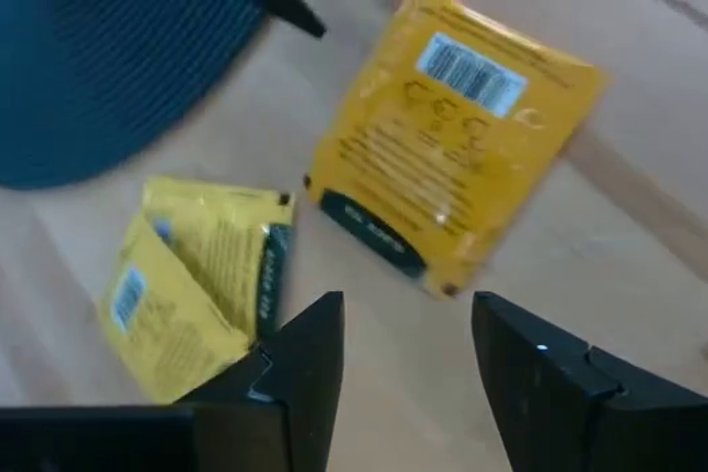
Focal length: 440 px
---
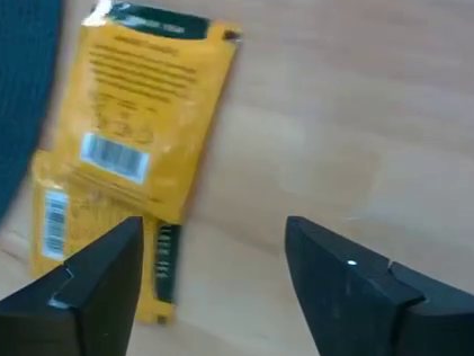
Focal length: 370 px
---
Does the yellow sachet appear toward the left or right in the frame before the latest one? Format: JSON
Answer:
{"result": "right"}
